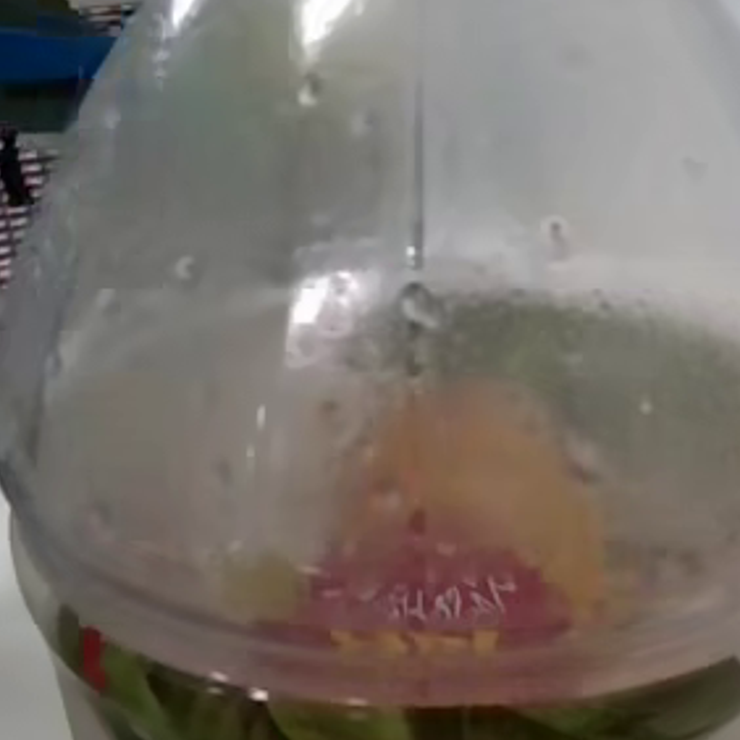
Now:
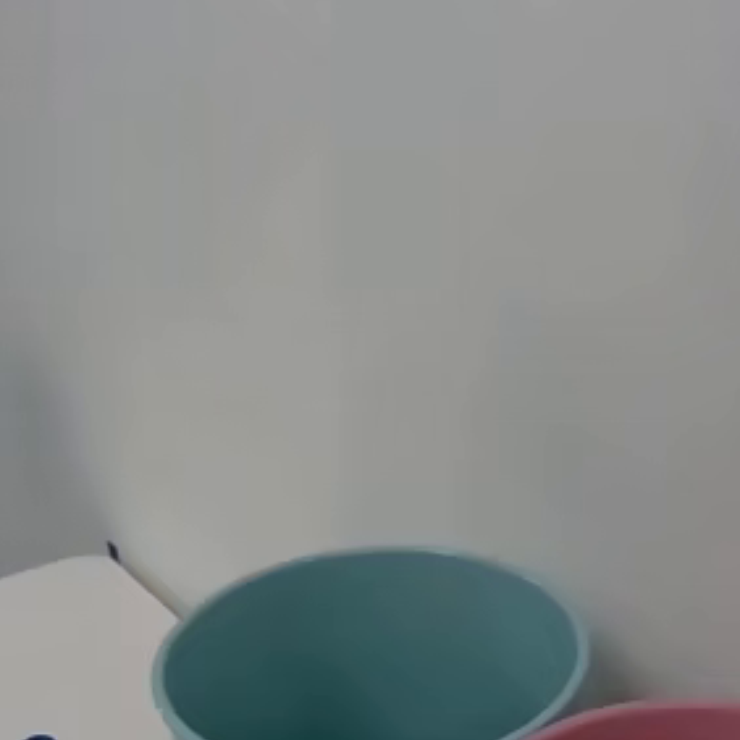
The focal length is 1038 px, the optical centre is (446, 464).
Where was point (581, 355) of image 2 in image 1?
out of view
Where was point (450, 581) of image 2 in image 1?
out of view
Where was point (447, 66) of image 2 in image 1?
out of view
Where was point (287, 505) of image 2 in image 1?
out of view
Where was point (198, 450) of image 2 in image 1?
out of view
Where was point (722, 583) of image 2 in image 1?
out of view
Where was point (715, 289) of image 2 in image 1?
out of view
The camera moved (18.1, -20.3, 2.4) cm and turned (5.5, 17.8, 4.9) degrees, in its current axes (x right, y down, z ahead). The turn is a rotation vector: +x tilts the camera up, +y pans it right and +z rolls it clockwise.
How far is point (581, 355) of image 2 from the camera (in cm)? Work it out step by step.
Same point in image 1: out of view, so can't triangulate
Estimated depth ~ 41.6 cm
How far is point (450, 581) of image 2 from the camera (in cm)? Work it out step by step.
Same point in image 1: out of view, so can't triangulate
Estimated depth ~ 46.5 cm
